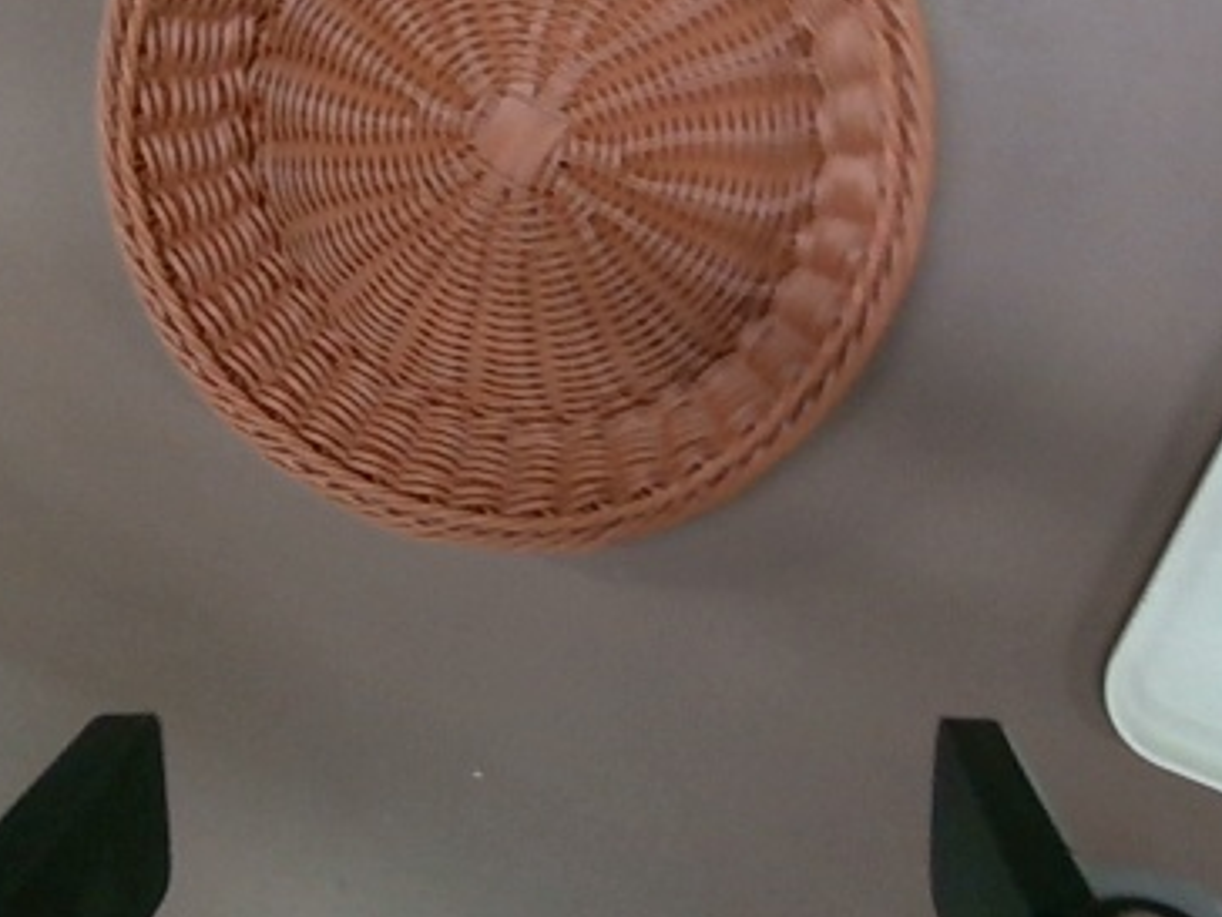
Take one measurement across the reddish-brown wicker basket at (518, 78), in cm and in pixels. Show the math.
Actual span ≈ 28.7 cm
Edge pixels: (105, 115), (931, 115)
Apparent span = 931 - 105 = 826 px
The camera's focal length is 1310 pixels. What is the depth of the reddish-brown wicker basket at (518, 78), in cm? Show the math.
Depth = focal length × actual span / apparent span = 1310 × 28.7 / 826 = 45.5 cm
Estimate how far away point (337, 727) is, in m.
0.563
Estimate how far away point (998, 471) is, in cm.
48.8
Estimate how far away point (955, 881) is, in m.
0.136
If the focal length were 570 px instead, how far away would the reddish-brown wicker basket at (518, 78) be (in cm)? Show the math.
Depth = focal length × actual span / apparent span = 570 × 28.7 / 826 = 19.8 cm
